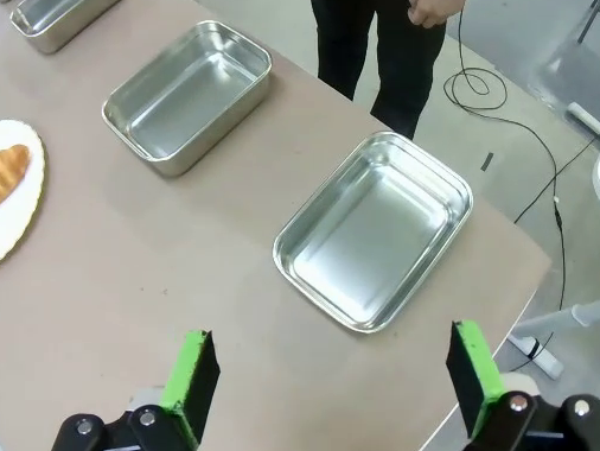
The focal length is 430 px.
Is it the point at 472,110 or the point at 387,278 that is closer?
the point at 387,278

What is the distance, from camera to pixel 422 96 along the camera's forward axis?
1.067 m

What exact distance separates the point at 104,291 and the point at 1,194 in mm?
200

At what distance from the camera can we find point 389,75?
1004 millimetres

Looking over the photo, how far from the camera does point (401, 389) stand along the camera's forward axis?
390 mm

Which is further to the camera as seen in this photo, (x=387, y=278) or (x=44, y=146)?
(x=44, y=146)

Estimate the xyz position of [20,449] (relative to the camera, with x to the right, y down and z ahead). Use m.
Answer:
(-0.322, 0.257, 0.370)

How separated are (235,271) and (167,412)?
0.332 meters

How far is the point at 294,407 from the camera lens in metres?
0.388

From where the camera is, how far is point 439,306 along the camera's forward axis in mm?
417

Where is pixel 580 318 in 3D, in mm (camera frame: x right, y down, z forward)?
(639, 216, 818)

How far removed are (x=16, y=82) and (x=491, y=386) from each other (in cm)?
71.0

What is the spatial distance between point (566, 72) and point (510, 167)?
2.183 feet

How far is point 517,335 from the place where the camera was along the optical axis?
1142 millimetres

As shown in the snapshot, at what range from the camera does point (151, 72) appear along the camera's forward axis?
474 mm

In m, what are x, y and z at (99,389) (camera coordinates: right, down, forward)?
(-0.212, 0.173, 0.395)

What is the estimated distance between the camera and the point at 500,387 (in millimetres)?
105

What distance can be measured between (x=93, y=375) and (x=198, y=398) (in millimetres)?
350

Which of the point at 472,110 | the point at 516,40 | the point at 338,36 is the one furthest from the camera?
the point at 516,40

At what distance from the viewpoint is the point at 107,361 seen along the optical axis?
404mm

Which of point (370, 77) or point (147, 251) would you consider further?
point (370, 77)

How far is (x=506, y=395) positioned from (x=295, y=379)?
31.9cm

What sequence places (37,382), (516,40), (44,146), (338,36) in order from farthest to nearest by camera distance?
(516,40) > (338,36) > (44,146) > (37,382)
